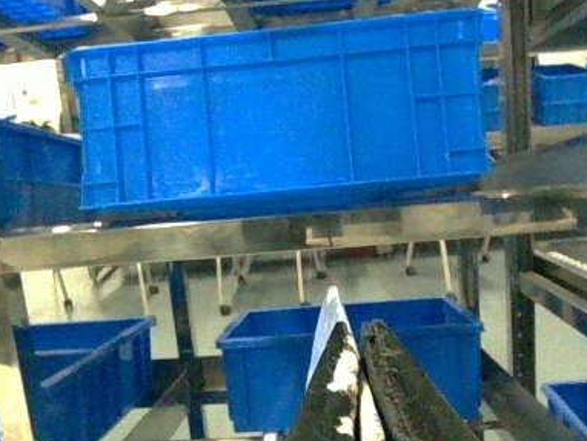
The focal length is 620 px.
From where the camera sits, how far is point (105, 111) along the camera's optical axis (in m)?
0.621

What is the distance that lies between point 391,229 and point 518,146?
0.656 metres

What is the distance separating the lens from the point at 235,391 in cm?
113.8

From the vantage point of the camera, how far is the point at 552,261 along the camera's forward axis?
104.8 centimetres

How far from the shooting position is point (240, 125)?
0.613m

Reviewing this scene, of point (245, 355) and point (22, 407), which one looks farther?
point (245, 355)

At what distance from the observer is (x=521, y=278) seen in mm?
1106

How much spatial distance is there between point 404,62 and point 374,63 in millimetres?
30

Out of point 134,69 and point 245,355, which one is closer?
point 134,69

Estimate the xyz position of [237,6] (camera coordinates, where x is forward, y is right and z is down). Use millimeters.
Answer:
(1041, -96, -364)

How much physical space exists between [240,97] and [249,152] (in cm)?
5.6

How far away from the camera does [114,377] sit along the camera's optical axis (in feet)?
3.565

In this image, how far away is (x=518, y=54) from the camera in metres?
1.146

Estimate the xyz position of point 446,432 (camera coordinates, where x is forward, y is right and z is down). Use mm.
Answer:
(72, 18, 25)

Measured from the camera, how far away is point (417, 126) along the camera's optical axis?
60.4cm

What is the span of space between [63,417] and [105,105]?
1.548 feet

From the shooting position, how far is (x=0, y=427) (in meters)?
0.676

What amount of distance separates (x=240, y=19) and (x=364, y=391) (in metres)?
1.089

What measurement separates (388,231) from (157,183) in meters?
0.234

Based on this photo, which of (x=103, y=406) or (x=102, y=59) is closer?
(x=102, y=59)

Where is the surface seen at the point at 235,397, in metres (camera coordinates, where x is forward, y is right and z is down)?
(1.140, -0.106, 0.323)
